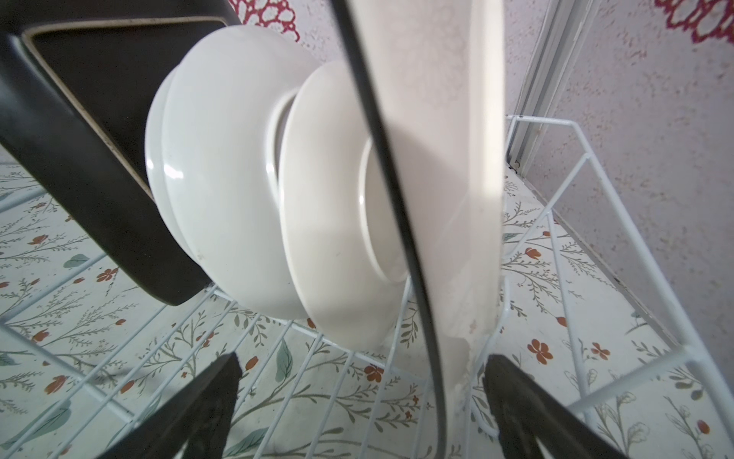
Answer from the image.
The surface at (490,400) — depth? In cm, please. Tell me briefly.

Close to 9.2 centimeters.

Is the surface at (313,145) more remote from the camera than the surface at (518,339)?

No

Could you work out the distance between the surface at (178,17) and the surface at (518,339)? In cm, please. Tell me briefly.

Close to 34.4 centimeters.

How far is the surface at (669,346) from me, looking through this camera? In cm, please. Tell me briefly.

Roughly 19.8 centimeters.

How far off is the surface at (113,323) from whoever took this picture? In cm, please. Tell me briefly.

Roughly 21.8 centimeters from the viewpoint.

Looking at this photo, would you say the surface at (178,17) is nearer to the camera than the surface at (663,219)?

Yes

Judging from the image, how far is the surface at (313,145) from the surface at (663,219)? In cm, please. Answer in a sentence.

It comes to 36.4 centimeters.

